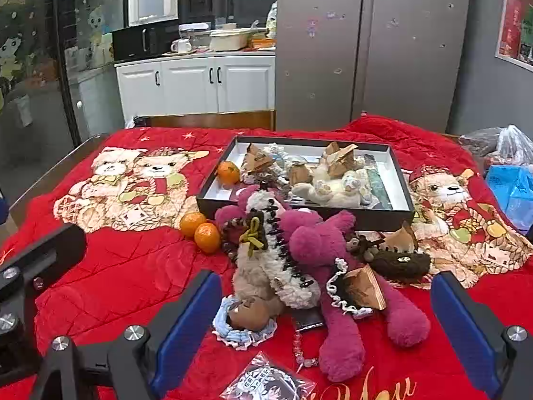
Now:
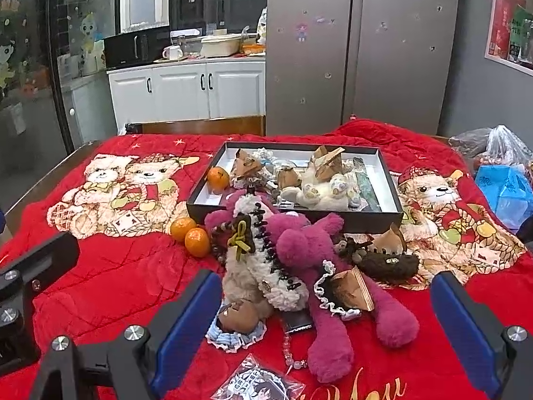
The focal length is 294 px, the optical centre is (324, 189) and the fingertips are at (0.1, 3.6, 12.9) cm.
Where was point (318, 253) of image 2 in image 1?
[331, 251]
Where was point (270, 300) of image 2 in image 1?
[282, 298]
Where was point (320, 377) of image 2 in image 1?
[331, 376]
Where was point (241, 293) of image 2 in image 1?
[253, 290]
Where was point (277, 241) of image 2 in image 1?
[290, 238]
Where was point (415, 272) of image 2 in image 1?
[426, 271]
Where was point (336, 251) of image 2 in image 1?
[348, 248]
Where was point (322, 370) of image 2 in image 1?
[333, 369]
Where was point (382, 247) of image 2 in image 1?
[394, 246]
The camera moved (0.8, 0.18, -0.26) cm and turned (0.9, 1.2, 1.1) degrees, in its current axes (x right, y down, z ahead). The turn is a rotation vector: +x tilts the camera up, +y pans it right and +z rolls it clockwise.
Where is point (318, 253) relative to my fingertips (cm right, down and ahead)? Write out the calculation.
Match in image 1: (331, 251)
Lens distortion: small
Without the rotation = (331, 251) rotated by (-0.9, -1.2, -1.1) degrees = (326, 256)
Disparity in x = 326 - 318 = 8 px, too small to triangulate
Depth by eye ~ 29.5 cm
Right of the camera = (x - centre x) * depth / focal length = (318 - 324) * 29.5 / 294 = -0.6 cm
Down from the camera = (y - centre y) * depth / focal length = (253 - 189) * 29.5 / 294 = 6.4 cm
Offset = (right, down, depth) - fingertips = (-0.6, 6.4, 29.5) - (0.1, 3.6, 12.9) = (-0.7, 2.8, 16.6) cm
Between the fingers? no
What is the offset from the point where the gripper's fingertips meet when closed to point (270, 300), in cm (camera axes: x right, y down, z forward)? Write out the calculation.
Match in image 1: (282, 298)
Lens distortion: small
Without the rotation = (282, 298) rotated by (-0.9, -1.2, -1.1) degrees = (278, 304)
Disparity in x = 278 - 270 = 8 px, too small to triangulate
Depth by eye ~ 26.8 cm
Right of the camera ~ -5.3 cm
Down from the camera ~ 10.8 cm
Offset = (right, down, depth) - fingertips = (-5.3, 10.8, 26.8) - (0.1, 3.6, 12.9) = (-5.4, 7.2, 13.9) cm
Between the fingers? no
